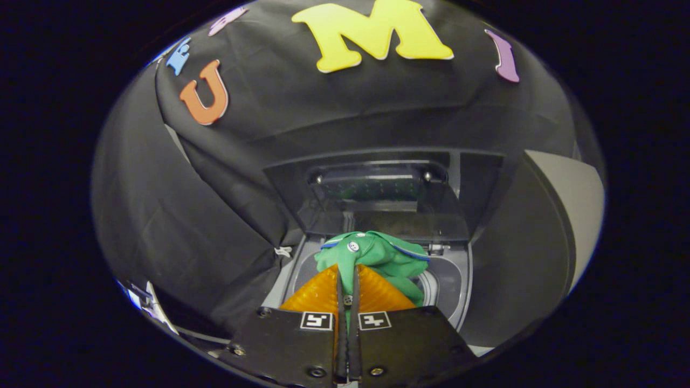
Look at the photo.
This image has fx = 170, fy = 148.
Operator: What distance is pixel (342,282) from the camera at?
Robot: Approx. 0.114m
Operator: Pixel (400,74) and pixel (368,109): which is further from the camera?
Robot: Pixel (368,109)
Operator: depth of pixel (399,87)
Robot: Approx. 0.355m
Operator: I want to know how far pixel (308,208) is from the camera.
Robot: Approx. 0.315m
